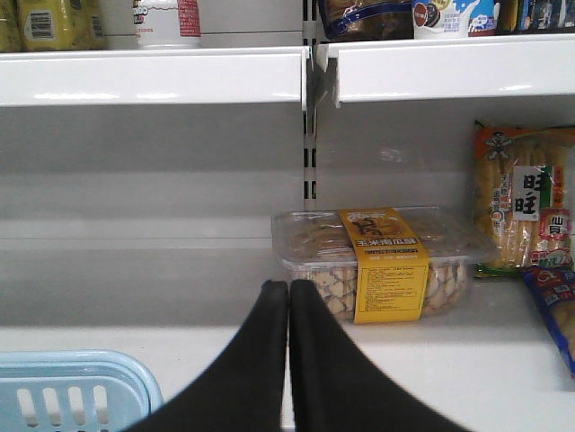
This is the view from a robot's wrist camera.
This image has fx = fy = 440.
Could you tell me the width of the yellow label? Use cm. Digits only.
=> 7.2
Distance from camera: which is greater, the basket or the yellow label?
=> yellow label
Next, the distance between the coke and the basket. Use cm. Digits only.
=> 26.5
